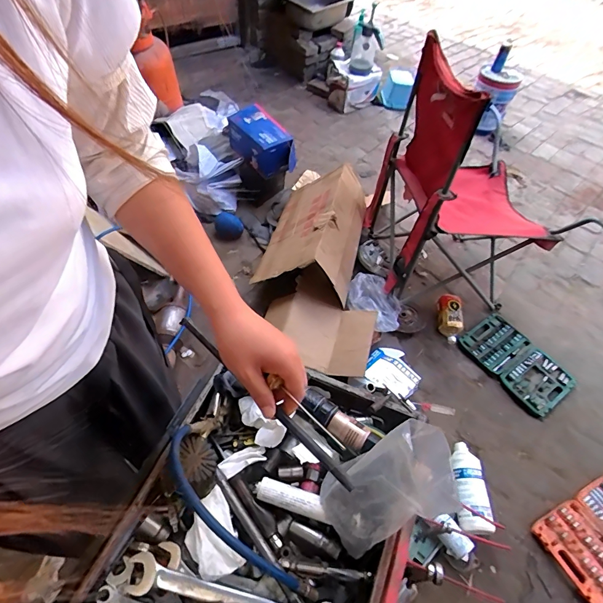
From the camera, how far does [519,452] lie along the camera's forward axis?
4.398 ft

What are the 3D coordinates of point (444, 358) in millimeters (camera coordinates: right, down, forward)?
(570, 225, 1545)

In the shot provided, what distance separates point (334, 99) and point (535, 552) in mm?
2518

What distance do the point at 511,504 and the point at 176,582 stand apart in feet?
3.71

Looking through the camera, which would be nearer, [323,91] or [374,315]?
[374,315]

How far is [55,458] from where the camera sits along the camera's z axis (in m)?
0.45

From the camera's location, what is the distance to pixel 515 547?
1.16 metres

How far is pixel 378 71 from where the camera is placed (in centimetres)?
245.5

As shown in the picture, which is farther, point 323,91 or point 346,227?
point 323,91

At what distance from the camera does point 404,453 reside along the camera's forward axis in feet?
1.51

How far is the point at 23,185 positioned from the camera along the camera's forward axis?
0.20 meters

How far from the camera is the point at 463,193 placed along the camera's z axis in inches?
67.82

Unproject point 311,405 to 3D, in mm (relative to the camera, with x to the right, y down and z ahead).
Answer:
(16, 160, 588)

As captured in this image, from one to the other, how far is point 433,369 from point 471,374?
0.472ft

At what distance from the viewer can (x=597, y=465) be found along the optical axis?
1309 mm

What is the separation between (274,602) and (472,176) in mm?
1729

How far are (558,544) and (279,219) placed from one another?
1.54m

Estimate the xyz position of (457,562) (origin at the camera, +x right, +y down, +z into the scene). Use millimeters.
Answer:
(444, 745, 1103)

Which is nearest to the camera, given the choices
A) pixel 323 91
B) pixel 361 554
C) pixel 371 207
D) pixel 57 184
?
pixel 57 184

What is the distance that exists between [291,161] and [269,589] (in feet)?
5.25

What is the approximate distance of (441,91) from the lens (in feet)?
3.89

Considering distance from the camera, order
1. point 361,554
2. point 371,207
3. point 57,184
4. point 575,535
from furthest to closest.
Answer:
point 371,207 → point 575,535 → point 361,554 → point 57,184

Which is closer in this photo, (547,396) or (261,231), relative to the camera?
(547,396)
